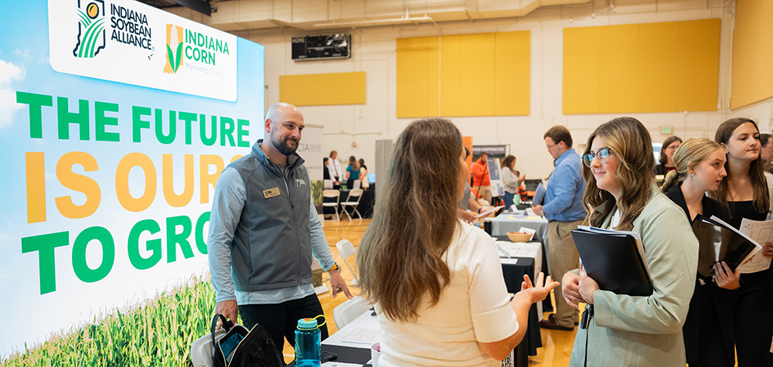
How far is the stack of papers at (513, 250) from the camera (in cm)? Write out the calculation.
Opposite edges: (497, 248), (530, 251)
Physical span ≈ 28.9 cm
Span in pixels = √((530 - 497)² + (251 - 248)²) = 33 px
Focal length ≈ 500 px
Depth = focal length · physical span / span in pixels = 500 · 28.9 / 33 = 437.9 cm
